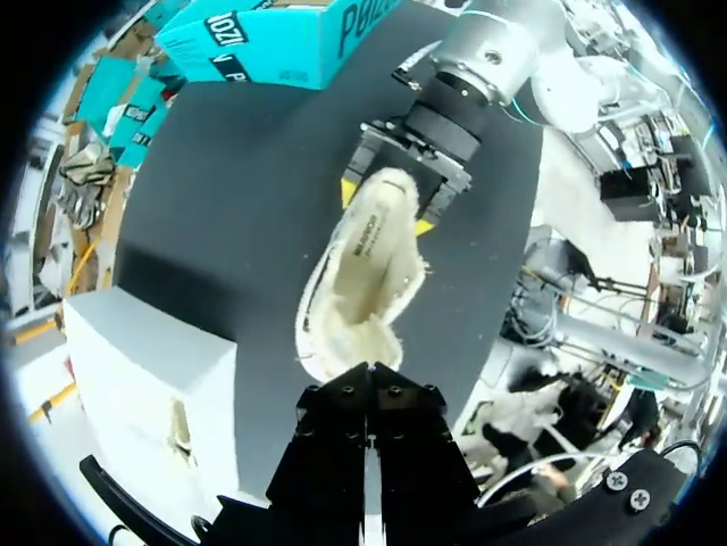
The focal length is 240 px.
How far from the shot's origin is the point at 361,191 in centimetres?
25.2

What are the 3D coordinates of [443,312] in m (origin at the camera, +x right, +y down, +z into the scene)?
(0.105, 0.047, 0.333)

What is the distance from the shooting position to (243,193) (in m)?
0.270

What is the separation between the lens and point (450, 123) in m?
0.187

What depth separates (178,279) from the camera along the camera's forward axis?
0.263 meters

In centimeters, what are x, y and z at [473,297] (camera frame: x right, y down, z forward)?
(15.5, 2.7, 34.0)

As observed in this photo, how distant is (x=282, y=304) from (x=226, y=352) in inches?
4.08

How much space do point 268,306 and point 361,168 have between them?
0.671ft

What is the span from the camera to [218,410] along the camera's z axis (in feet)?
0.834

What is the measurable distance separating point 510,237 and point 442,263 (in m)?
0.138

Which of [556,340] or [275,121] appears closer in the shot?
[275,121]

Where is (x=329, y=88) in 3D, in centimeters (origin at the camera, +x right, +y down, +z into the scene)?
(-6.0, -28.3, 26.8)

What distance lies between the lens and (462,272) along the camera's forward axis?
0.331 metres

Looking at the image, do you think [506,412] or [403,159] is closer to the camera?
[403,159]

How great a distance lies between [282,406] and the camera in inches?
12.11

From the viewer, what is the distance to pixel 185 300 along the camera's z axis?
26.8 centimetres

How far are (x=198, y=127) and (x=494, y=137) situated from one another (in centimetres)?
48.3

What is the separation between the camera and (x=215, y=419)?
24.2 centimetres

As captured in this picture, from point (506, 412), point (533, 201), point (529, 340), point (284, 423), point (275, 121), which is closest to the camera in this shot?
point (275, 121)

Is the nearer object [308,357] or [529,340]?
[308,357]

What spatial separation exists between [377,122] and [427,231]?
0.158 m

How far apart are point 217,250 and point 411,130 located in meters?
0.280

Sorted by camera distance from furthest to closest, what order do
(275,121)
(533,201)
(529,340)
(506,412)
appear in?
(506,412), (529,340), (533,201), (275,121)
